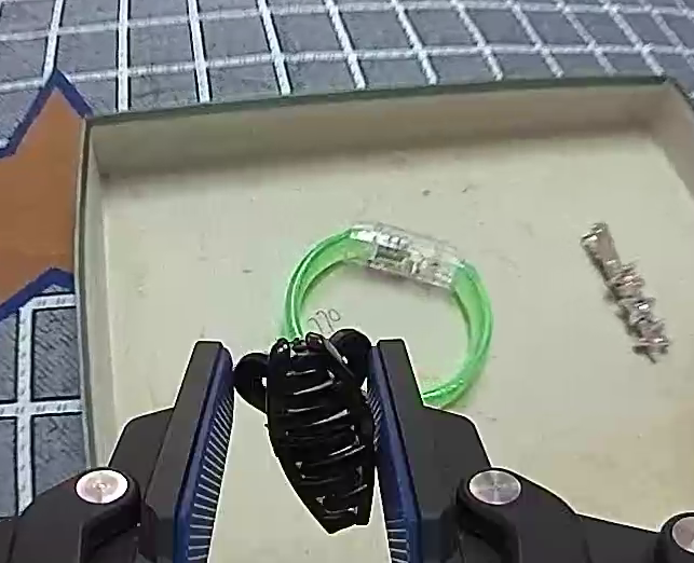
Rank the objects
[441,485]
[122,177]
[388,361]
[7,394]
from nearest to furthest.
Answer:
[441,485]
[388,361]
[7,394]
[122,177]

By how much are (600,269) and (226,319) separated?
15.9 centimetres

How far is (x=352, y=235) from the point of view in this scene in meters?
0.257

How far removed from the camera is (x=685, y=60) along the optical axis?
38.3 cm

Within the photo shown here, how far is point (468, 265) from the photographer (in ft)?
0.849

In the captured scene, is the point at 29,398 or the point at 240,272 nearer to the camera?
the point at 29,398

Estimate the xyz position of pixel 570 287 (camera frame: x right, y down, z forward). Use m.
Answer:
(0.093, 0.004, 0.268)

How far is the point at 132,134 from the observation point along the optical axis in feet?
0.825

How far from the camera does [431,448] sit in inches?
3.48

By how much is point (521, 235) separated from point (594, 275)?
0.036 metres

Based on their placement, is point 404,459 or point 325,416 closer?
point 404,459

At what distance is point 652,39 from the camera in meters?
0.390

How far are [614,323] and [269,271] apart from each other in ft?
0.466

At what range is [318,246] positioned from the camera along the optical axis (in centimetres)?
25.1

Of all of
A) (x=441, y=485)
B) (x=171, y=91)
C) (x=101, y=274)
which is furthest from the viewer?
(x=171, y=91)

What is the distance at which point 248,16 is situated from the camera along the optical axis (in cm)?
34.2

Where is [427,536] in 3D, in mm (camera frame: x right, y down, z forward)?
(10, 30, 74)

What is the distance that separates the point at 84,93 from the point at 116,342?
0.139 metres

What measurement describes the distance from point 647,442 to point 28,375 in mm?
230

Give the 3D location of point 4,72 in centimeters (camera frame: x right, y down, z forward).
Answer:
(-17.6, -10.4, 29.8)

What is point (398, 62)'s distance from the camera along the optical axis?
33.7 cm

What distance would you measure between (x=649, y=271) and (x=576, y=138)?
8.1 cm
